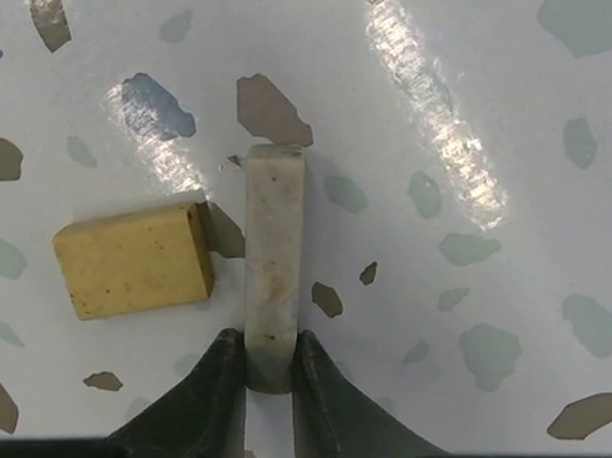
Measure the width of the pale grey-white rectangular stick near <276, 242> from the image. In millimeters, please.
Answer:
12
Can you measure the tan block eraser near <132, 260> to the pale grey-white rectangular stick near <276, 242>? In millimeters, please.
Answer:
34
